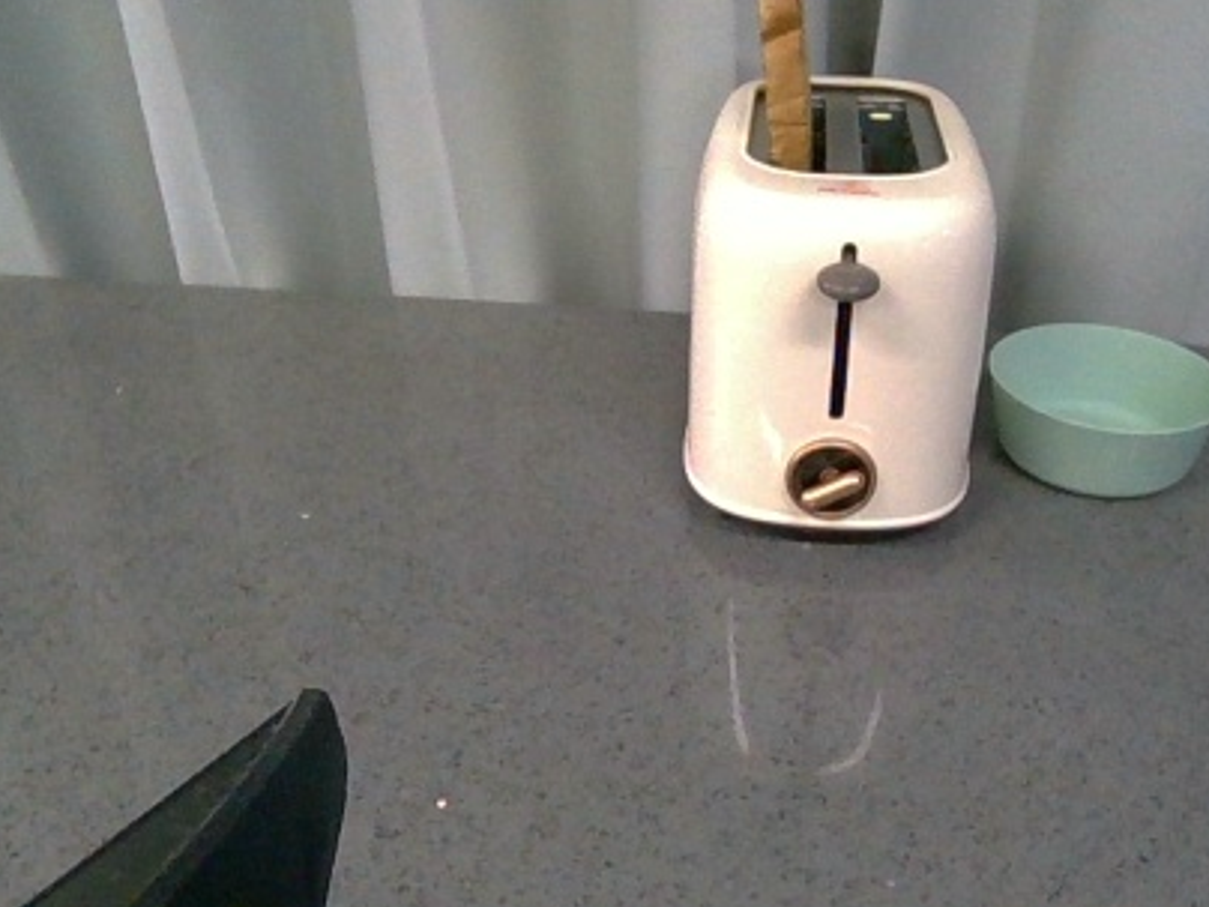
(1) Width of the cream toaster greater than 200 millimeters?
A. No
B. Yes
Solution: A. No
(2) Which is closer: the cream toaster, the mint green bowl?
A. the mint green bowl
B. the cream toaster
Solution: B. the cream toaster
